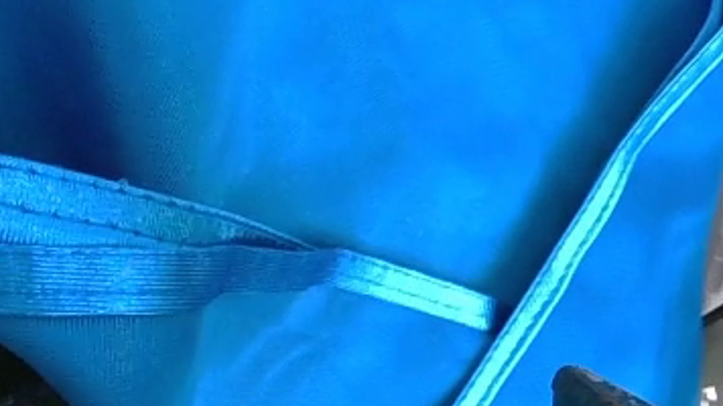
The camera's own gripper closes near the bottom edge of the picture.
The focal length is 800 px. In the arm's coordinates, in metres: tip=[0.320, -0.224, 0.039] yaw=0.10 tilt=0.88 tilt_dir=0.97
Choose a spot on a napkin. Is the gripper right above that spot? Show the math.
Napkin: pixel (293, 157)
Spot straight below the gripper: (265, 359)
Gap right in the image ≈ 0.010 m
Gap up in the image ≈ 0.041 m
Image right, in the arm's axes = (cos(yaw), sin(yaw)) = (cos(0.10), sin(0.10)) = (0.995, 0.100)
Image up, in the arm's axes = (-sin(yaw), cos(yaw)) = (-0.100, 0.995)
Move = gap right × image right + gap up × image up = 0.010 × (0.995, 0.100) + 0.041 × (-0.100, 0.995) = (0.006, 0.042) m
Target = tip + move = (0.320, -0.224) + (0.006, 0.042) = (0.326, -0.182) m
Distance to move = √(0.006² + 0.042²) = 0.042 m
Lined up (within 0.02 m)? 0.042 ≥ 0.02, so no
